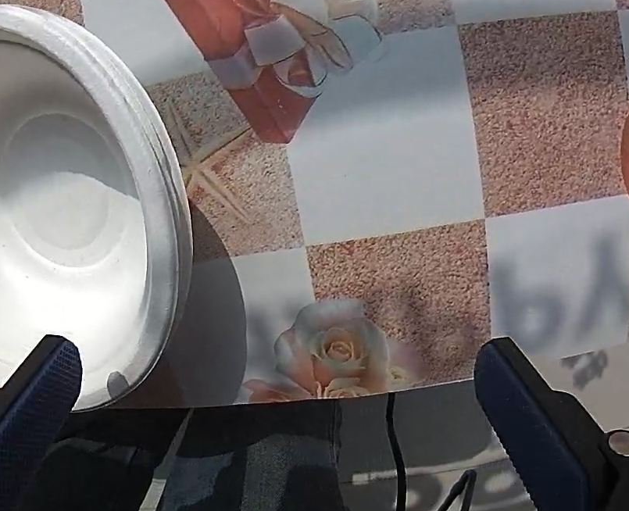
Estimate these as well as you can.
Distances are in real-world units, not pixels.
The distance from the point at column 265, row 348 to the point at column 126, row 111 is 10.9cm.
The distance from the point at column 553, row 321 to the point at column 216, row 319 is 12.9cm.
The vector from the point at column 234, row 396 to the point at column 344, row 157 has a length of 10.6cm.
